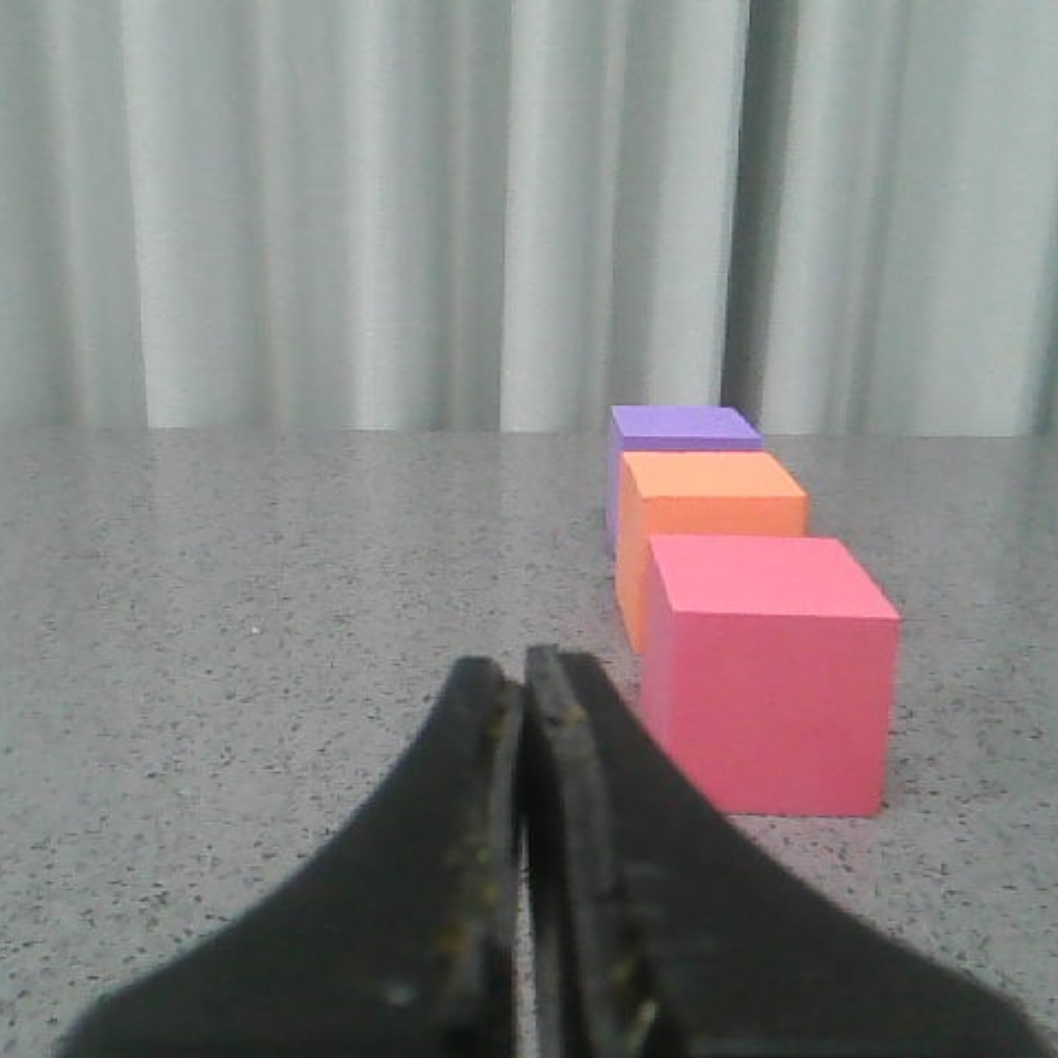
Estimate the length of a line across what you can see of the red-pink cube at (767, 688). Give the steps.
True size: about 8.2 cm
Opposite edges: (763, 811), (774, 538)
Size in pixels = sqrt((774 - 763)^2 + (811 - 538)^2) = 273 px
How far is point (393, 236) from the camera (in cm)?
68.8
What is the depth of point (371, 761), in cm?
32.4
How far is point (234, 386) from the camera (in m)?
0.73
